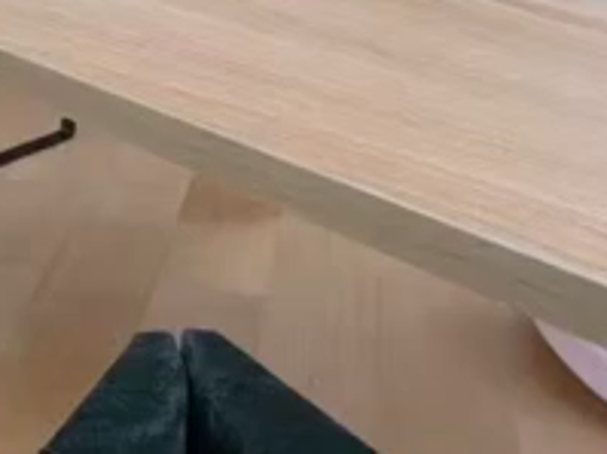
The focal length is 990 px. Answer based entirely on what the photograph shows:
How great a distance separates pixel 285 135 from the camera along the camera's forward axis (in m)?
0.208

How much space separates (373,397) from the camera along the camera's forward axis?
0.380 metres

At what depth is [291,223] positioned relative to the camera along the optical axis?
49.1 centimetres

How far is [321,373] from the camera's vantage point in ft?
1.275

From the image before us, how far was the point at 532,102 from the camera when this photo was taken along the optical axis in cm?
24.0

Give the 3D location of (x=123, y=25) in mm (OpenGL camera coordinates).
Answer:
(-48, 54, -258)

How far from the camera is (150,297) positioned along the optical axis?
1.377 ft

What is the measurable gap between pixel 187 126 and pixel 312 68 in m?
0.046

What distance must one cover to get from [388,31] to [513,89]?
0.046 metres

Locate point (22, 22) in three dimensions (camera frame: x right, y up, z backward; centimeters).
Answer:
(-7.4, 5.4, -25.2)

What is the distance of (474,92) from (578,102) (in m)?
0.023

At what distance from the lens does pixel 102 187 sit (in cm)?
50.3

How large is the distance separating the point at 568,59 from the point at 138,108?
117mm

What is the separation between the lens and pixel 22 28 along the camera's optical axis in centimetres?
24.7

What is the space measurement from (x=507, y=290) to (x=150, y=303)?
0.255 metres

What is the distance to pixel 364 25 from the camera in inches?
10.94

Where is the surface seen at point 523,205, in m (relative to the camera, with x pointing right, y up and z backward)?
(0.038, 0.004, -0.192)

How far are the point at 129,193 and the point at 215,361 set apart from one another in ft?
1.356
